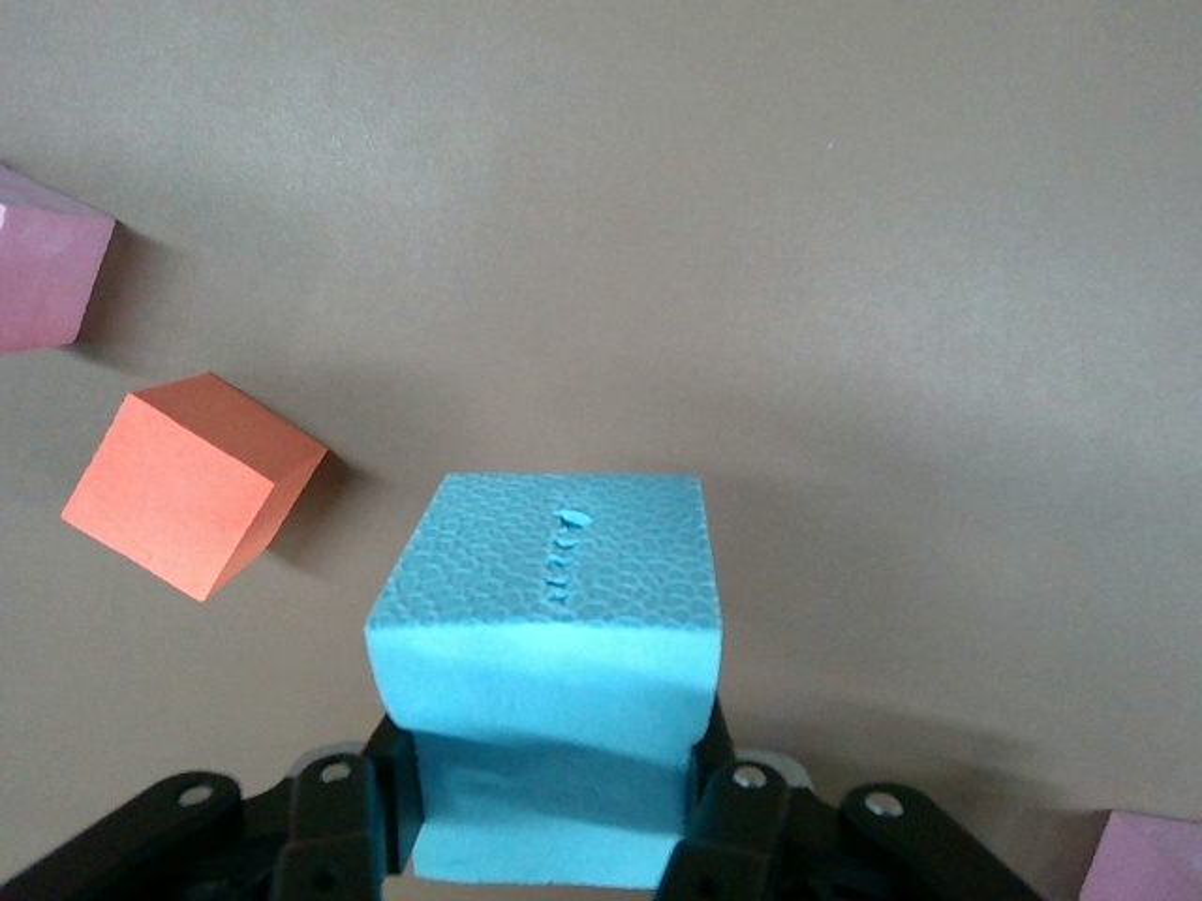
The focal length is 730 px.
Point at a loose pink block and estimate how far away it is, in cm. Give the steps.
Position in the image: (47, 284)
Edges: (58, 194), (58, 346)
Span in the image = 346 − 194 = 152 px
True span ≈ 6.2 cm
Depth = focal length × true span ÷ span in the image = 730 × 6.2 ÷ 152 = 29.8 cm
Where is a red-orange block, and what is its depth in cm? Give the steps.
Position in the image: (188, 483)
Edges: (141, 566), (245, 394)
Span in the image = √((245 − 141)² + (566 − 394)²) = 201 px
True span ≈ 8.2 cm
Depth = focal length × true span ÷ span in the image = 730 × 8.2 ÷ 201 = 29.8 cm
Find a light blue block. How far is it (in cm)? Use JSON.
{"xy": [545, 637], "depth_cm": 11.7}
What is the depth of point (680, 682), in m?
0.120
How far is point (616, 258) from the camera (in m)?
0.314
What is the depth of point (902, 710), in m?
0.370
